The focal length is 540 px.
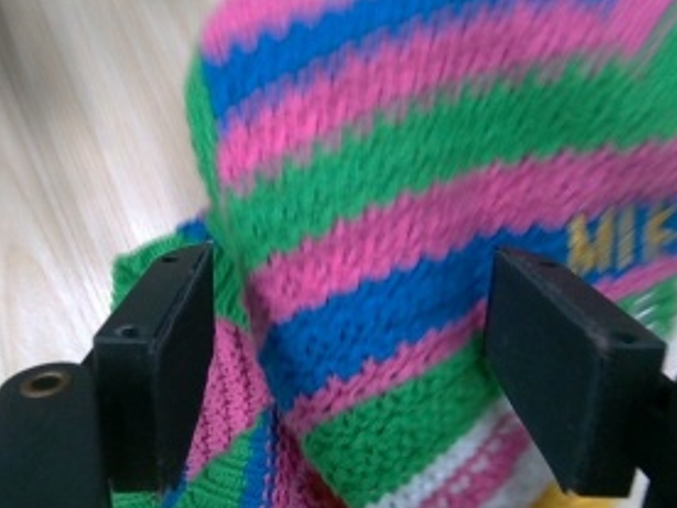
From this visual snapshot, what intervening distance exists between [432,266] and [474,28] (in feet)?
0.16

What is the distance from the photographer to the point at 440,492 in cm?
8.9

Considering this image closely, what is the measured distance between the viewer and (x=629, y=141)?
111 mm

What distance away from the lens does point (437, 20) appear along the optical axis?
0.342 feet

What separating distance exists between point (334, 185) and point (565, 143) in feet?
0.18

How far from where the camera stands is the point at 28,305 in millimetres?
155

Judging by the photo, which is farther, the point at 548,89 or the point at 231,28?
the point at 548,89

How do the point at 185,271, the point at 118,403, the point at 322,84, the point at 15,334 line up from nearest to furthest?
1. the point at 118,403
2. the point at 185,271
3. the point at 322,84
4. the point at 15,334

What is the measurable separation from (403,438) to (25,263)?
0.13 m

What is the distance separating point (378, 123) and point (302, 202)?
2.4 cm

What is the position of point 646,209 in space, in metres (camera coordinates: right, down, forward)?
(0.062, -0.009, 0.112)

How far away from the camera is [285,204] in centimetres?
10.9

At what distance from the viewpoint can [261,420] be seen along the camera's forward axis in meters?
0.11

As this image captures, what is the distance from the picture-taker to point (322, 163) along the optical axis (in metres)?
0.11

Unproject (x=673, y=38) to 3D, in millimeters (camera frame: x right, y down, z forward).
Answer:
(73, -47, 121)

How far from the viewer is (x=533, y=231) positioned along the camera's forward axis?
106 mm

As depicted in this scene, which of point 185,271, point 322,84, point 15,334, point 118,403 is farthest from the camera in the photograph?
point 15,334

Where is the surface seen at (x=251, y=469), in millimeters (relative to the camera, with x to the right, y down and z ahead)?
(-18, 44, 108)

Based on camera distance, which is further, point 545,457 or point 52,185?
point 52,185

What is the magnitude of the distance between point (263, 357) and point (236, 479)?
1.21 inches

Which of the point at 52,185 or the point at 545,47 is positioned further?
the point at 52,185

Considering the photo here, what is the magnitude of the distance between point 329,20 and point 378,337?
0.197ft

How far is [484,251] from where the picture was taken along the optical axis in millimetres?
102
